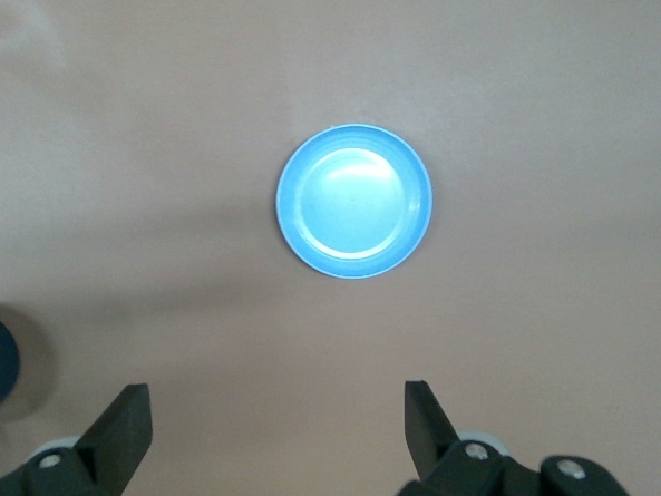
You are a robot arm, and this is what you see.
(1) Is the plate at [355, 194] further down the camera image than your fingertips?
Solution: No.
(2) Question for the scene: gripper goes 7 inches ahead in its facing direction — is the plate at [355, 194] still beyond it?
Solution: Yes.
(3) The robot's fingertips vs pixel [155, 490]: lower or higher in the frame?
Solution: Higher.
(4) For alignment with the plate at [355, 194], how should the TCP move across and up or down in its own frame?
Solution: Right: 3.0 inches, up: 2.5 inches.
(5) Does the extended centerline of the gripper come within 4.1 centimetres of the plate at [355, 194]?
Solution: No.
